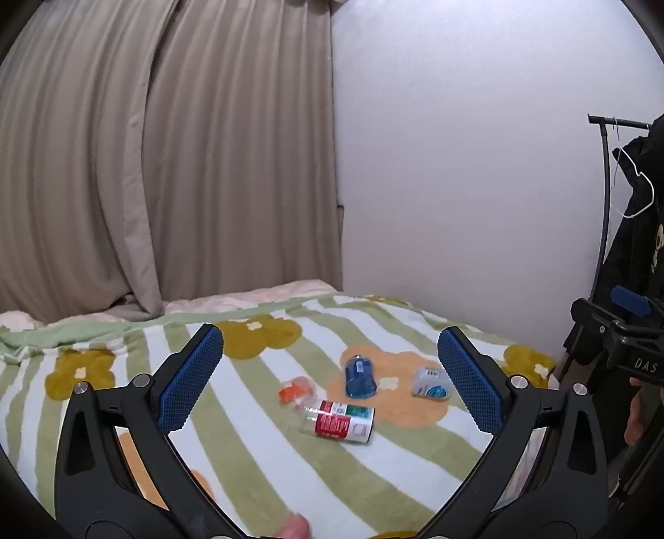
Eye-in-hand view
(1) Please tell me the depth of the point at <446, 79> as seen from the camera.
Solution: 707 millimeters
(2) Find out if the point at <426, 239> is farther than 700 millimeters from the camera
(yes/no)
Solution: Yes
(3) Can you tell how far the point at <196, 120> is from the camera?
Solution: 835 millimeters
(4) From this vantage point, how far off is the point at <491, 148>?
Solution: 664 millimeters
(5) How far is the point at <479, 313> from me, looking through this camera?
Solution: 810 millimeters
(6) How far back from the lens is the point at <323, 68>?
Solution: 1124 millimeters
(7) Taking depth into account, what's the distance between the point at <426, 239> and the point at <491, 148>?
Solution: 439 millimeters
